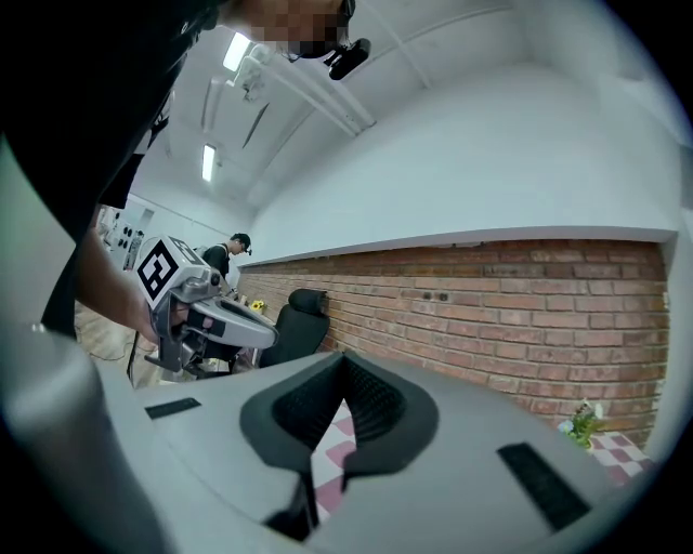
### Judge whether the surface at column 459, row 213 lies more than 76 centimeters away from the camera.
Nope

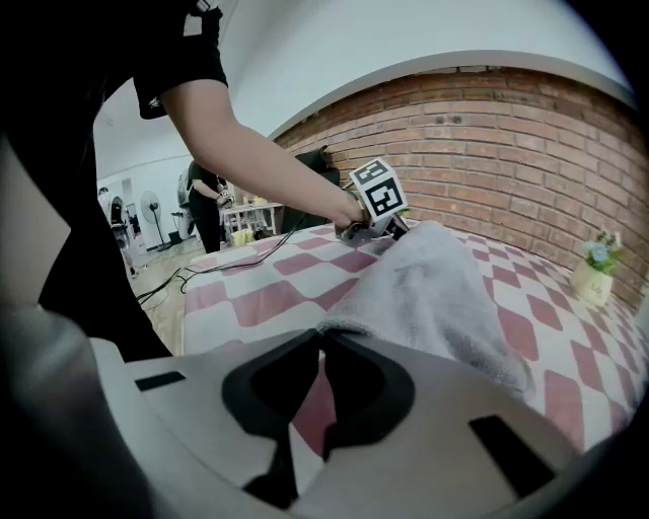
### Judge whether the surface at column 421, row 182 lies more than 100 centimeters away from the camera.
Nope

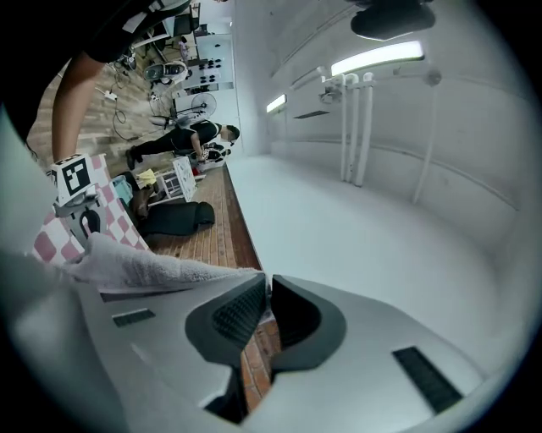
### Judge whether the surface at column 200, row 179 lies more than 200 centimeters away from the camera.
Yep

